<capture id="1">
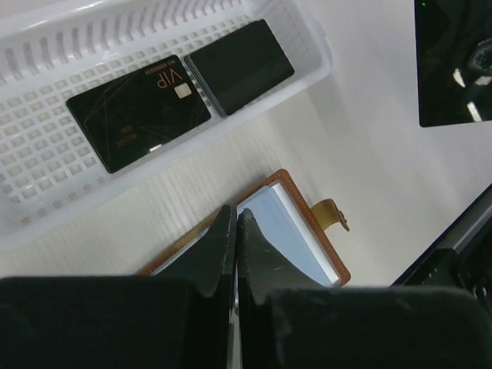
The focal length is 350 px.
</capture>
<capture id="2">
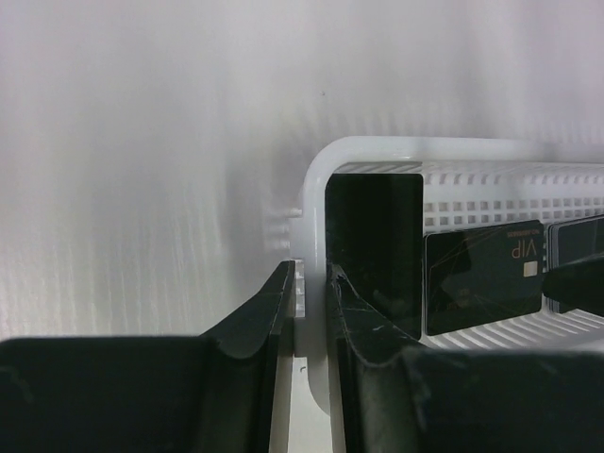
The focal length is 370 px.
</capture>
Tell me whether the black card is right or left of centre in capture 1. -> Left.
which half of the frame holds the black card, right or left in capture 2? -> Right.
